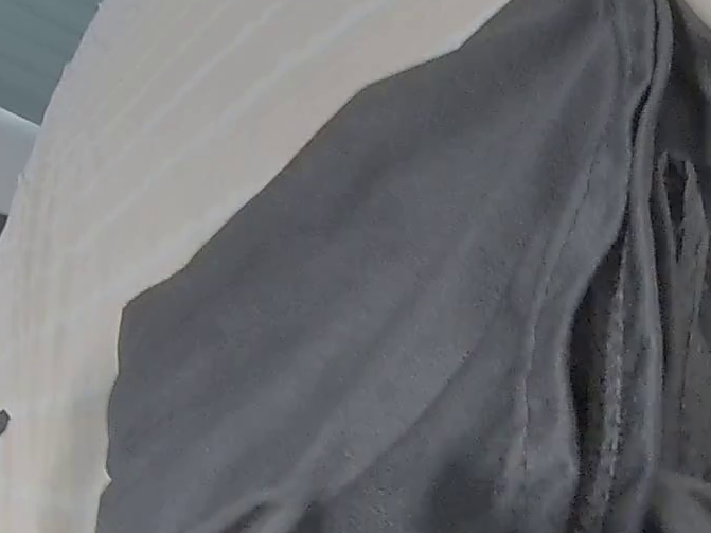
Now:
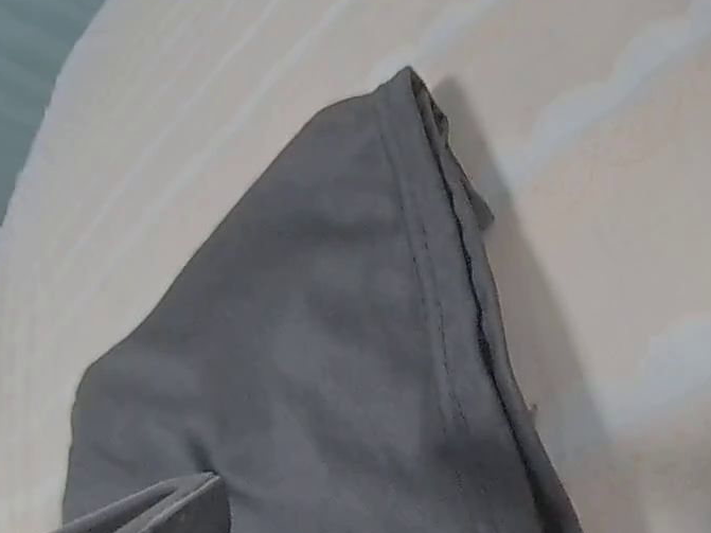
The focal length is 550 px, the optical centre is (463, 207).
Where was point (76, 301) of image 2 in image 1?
[140, 189]
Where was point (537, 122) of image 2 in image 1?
out of view
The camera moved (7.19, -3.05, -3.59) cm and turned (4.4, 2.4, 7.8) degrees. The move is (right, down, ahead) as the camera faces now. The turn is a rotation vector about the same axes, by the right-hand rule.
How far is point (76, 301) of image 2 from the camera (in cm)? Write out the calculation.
Match in image 1: (140, 189)
Lens distortion: too large to triangulate
Estimated depth ≈ 41.8 cm
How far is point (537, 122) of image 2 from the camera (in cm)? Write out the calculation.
Match in image 1: out of view, so can't triangulate
Estimated depth ≈ 16.5 cm
